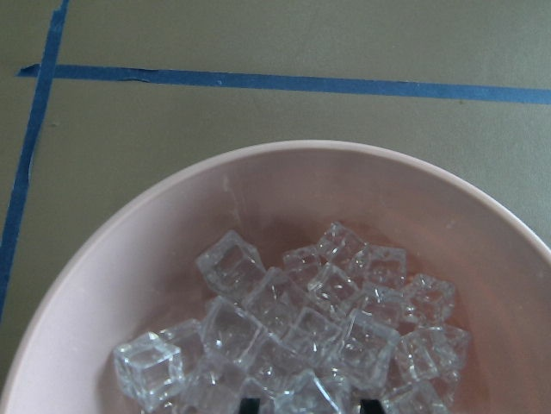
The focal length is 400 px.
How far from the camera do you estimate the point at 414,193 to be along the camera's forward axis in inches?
6.19

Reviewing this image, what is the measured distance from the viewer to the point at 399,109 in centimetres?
25.4

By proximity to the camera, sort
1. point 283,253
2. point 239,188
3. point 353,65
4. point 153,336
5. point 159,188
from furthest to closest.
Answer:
point 353,65 > point 283,253 > point 153,336 > point 239,188 > point 159,188

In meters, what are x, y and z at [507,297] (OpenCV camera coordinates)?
(0.092, 0.037, 0.159)

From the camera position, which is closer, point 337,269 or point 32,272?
point 337,269

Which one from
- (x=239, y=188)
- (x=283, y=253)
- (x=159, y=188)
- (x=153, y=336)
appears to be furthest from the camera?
(x=283, y=253)

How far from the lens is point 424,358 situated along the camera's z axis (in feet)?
0.600

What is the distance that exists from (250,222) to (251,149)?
0.179 ft

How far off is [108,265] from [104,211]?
102 mm

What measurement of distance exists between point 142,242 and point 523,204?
220 millimetres

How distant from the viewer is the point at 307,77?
10.18 inches

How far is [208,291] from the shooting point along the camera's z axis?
0.195 meters

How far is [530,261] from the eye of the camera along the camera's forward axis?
0.142m

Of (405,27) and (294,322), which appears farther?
(405,27)

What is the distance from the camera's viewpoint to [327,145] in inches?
5.66

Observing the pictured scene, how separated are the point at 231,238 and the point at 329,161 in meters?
0.066

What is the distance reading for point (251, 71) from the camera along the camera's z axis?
0.852 feet

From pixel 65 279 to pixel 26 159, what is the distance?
150 mm

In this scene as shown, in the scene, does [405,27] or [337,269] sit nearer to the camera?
[337,269]

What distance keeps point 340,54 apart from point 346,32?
0.057ft

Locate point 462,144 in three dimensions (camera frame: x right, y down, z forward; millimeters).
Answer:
(116, -38, 249)

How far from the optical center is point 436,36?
0.266 meters

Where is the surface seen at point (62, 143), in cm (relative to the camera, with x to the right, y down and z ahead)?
(-13.4, -3.9, 24.8)
